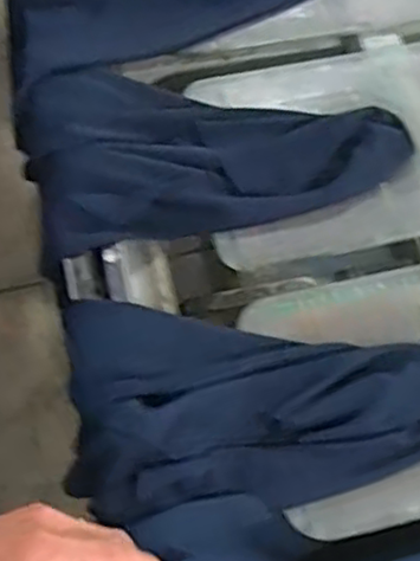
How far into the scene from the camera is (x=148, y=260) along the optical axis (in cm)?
67.1

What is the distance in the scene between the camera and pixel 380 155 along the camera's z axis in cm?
69.5

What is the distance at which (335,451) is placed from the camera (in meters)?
0.583

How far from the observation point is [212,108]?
0.715 metres

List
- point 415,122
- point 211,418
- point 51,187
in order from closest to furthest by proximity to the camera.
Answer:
point 211,418 < point 51,187 < point 415,122

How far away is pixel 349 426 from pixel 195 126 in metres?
0.291

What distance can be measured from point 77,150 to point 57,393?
33.50 inches

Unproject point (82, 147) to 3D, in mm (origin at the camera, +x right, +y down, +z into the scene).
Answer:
(-101, -106, 650)

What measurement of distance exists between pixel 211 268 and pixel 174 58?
31.07 inches

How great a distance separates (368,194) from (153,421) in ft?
0.927

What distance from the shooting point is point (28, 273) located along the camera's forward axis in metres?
1.579

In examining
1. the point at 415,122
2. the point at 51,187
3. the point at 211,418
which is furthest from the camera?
the point at 415,122

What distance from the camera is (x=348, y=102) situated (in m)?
0.731

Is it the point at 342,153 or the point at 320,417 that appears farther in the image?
the point at 342,153

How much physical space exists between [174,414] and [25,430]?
35.53 inches

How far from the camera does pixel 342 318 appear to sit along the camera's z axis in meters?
0.644

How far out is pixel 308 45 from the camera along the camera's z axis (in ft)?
2.570

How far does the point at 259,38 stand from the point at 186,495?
0.449 m

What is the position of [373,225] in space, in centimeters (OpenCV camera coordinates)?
(14.2, -4.8, 68.6)

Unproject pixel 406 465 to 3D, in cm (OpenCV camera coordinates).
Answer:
(14.8, 14.0, 58.6)

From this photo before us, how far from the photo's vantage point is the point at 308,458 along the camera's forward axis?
0.581 meters

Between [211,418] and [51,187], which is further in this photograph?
[51,187]

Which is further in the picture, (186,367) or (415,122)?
(415,122)
